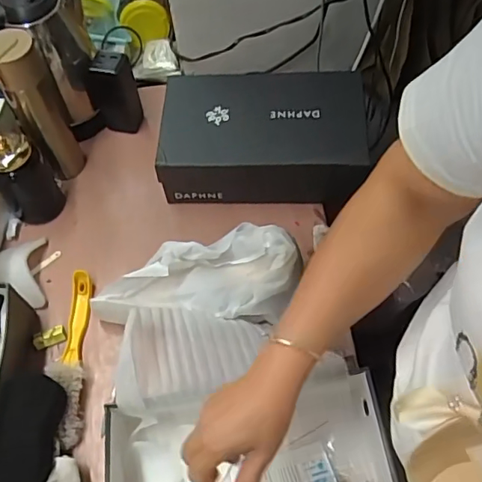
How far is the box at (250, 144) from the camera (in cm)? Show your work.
Endpoints: (157, 144), (367, 139)
True size ~ 32.1 cm
Size in pixels = sqrt((367 - 157)**2 + (144 - 139)**2) = 210 px
Focal length ~ 510 px
Distance = focal length * true size / size in pixels = 510 * 32.1 / 210 = 78.0 cm
